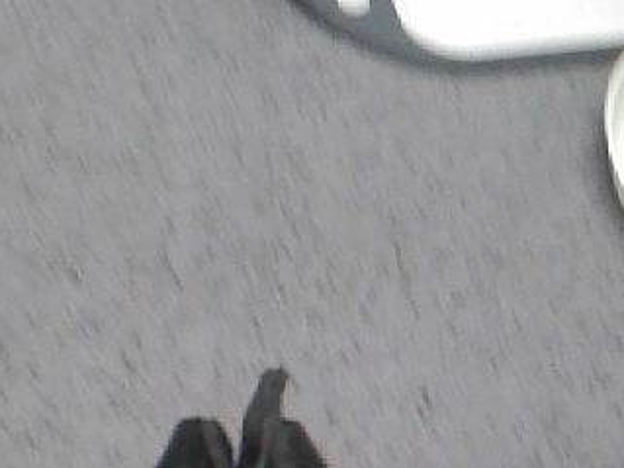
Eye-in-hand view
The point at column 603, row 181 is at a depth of 380 millimetres.
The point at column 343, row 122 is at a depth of 395 millimetres.
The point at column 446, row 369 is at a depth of 321 millimetres.
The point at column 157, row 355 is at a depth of 317 millimetres.
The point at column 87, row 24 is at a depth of 427 millimetres.
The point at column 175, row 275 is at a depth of 339 millimetres.
